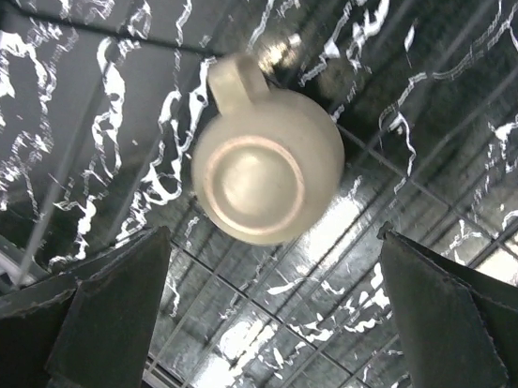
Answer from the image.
- aligned with the beige handled mug within 4cm?
= Yes.
- How far does the arm still need to advance before the fingertips are even with the beige handled mug? Report lengths in centimeters. Digits only.
= 1.6
